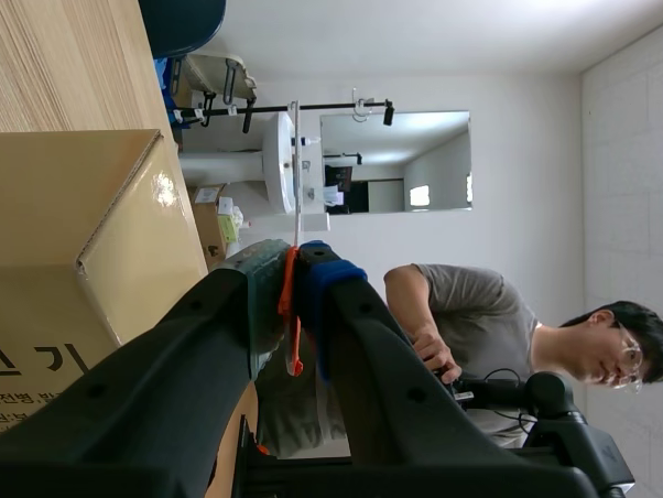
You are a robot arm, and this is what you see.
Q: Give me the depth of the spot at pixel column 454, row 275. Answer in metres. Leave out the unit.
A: 1.02
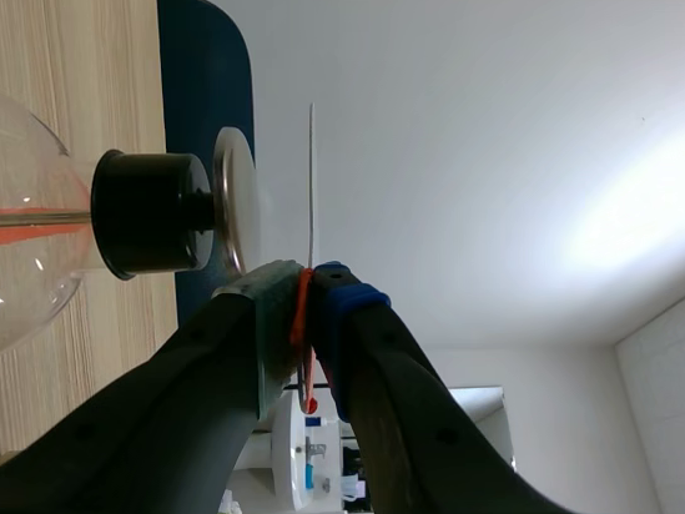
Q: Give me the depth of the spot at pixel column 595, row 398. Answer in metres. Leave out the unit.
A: 2.54
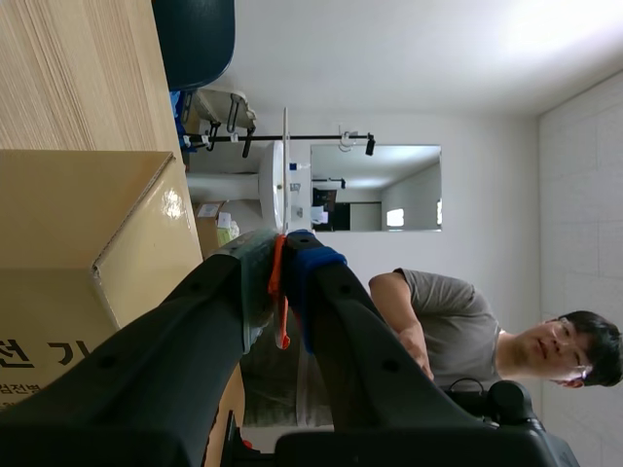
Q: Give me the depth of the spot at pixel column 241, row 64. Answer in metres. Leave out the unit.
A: 1.93
